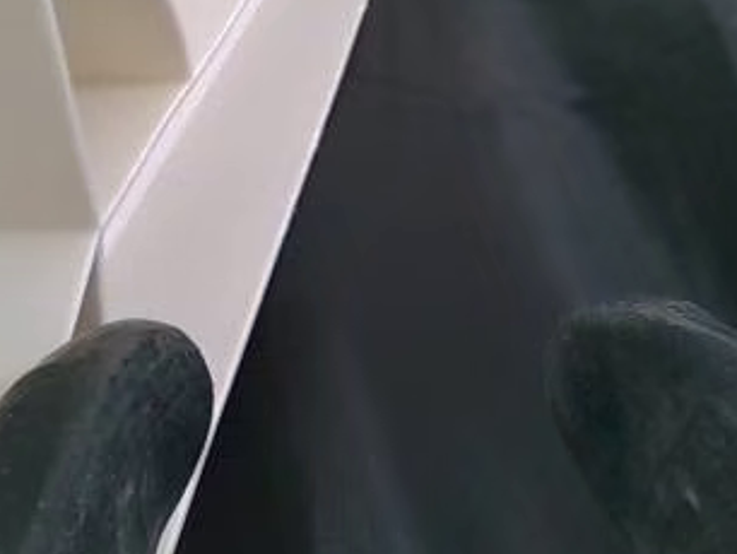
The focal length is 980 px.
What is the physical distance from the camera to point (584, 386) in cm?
9.6

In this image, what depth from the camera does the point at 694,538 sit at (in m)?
0.076

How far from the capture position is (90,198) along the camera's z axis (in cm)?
10.2

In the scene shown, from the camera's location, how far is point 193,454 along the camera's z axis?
0.308ft

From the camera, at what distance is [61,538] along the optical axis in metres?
0.063

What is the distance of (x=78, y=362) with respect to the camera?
3.13 inches

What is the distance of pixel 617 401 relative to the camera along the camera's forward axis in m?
0.089

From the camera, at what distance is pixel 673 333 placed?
0.283ft
